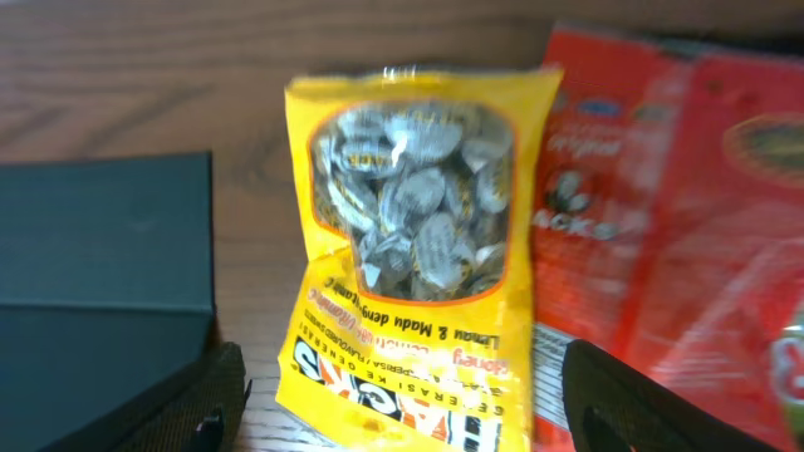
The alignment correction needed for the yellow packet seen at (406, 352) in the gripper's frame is 3mm right and 27mm down.
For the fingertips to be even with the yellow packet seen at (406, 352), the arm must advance 37mm.
